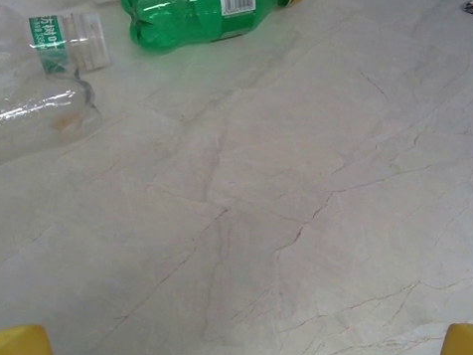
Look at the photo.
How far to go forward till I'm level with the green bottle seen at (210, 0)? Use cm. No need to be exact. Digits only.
27
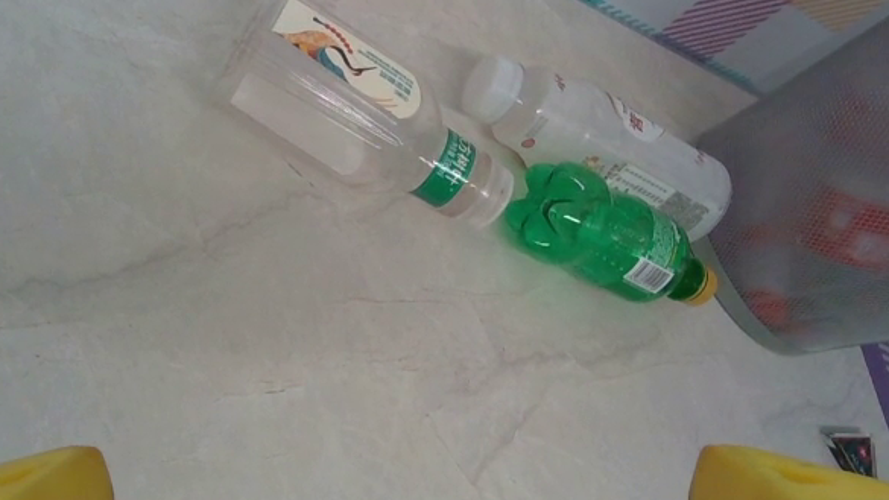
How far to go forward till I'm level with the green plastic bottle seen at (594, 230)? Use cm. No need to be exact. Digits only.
25
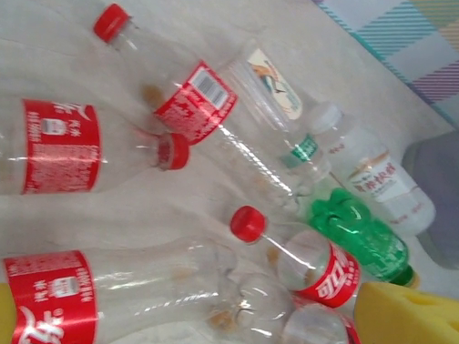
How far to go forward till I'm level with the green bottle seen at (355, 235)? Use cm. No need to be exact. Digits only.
23
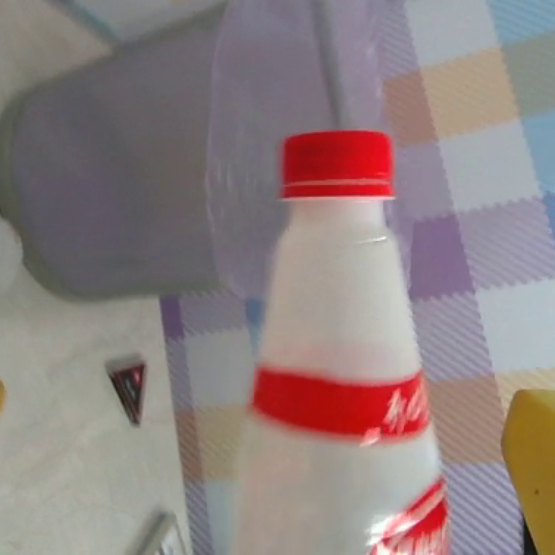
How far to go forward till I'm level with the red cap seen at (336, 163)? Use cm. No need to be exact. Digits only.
7
